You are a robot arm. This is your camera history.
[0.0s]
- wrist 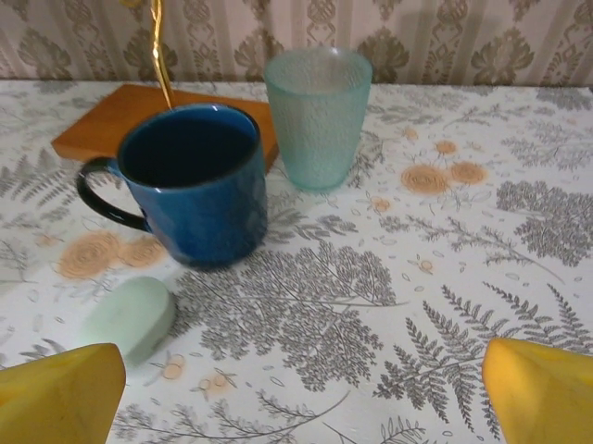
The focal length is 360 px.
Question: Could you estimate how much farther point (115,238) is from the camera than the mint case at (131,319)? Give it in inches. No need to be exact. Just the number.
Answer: 3

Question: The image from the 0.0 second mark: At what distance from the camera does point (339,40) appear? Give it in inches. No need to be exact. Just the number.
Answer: 17

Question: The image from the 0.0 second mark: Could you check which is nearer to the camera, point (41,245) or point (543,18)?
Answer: point (41,245)

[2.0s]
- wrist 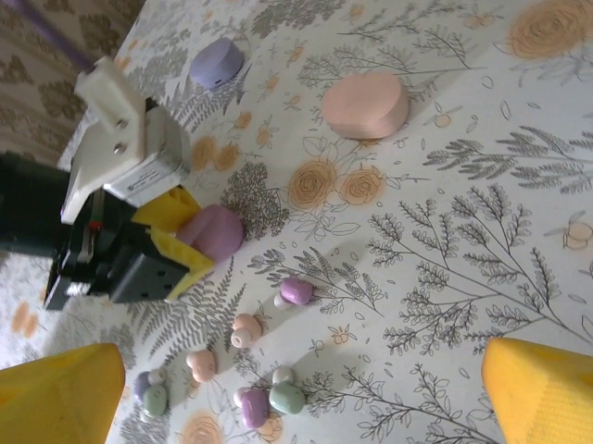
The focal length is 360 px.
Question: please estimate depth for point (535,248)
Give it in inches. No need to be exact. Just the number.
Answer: 7

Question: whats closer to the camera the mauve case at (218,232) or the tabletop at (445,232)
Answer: tabletop

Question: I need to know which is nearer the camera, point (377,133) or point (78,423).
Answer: point (78,423)

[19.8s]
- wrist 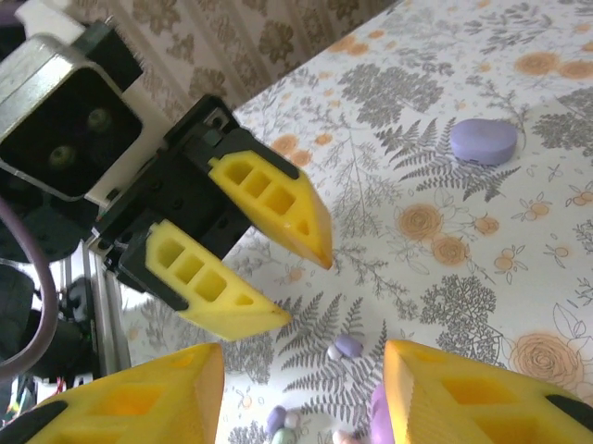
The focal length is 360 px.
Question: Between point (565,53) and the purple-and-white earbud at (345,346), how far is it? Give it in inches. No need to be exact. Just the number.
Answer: 16

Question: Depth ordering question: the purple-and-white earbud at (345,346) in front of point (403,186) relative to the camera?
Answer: yes

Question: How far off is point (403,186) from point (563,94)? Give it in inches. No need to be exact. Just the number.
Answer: 7

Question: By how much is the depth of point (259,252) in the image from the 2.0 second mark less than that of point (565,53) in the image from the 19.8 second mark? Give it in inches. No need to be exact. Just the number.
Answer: 5

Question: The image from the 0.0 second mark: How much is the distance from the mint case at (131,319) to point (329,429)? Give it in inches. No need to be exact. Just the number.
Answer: 5

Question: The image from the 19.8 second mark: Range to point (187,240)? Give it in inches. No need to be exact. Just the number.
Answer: 6

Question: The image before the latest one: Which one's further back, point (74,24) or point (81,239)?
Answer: point (74,24)

